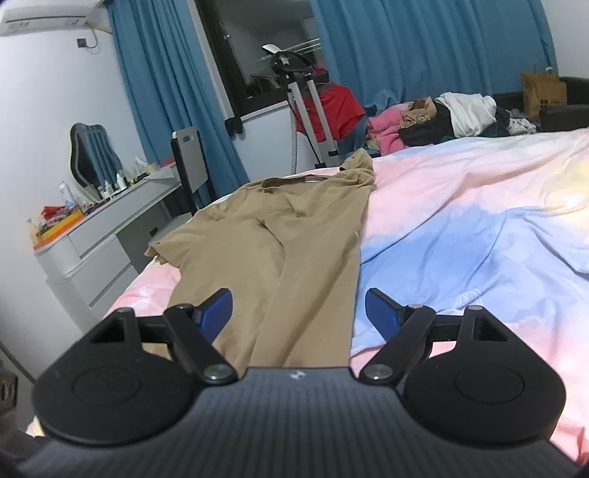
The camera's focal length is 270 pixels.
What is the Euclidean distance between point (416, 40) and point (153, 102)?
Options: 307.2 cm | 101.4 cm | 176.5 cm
176.5 cm
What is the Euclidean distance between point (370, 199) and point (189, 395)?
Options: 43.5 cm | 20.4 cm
43.5 cm
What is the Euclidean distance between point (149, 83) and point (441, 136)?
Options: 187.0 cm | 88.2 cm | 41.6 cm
187.0 cm
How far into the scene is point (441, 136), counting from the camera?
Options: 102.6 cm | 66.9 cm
102.6 cm
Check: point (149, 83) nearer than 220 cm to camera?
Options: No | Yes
Yes
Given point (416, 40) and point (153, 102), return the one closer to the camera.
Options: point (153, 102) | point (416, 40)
point (416, 40)
